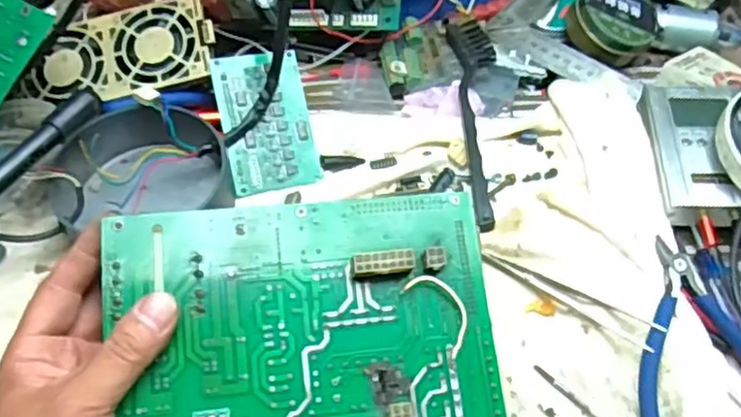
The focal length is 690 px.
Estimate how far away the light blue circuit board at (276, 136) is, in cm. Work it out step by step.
Edges: (251, 54), (280, 189)
True span across the line of sight ≈ 9.5 cm
Span in the image = sqrt((280 - 251)^2 + (189 - 54)^2) = 138 px
Depth = focal length * true span / span in the image = 690 * 9.5 / 138 = 47.5 cm
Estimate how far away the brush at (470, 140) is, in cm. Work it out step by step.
Edges: (456, 25), (490, 231)
True span across the line of sight ≈ 14.7 cm
Span in the image = sqrt((490 - 456)^2 + (231 - 25)^2) = 209 px
Depth = focal length * true span / span in the image = 690 * 14.7 / 209 = 48.5 cm
